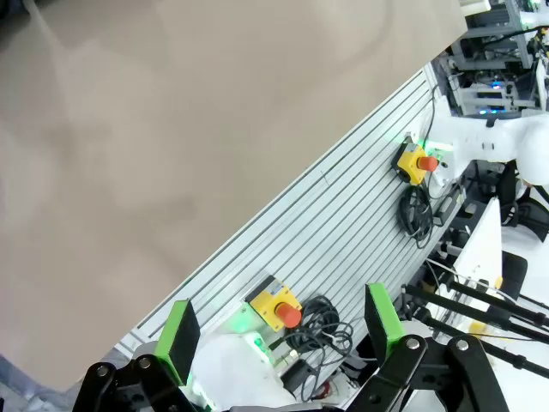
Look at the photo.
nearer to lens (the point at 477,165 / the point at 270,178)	the point at 270,178
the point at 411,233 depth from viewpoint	80 centimetres
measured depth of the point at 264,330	63 centimetres
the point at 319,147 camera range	45 centimetres
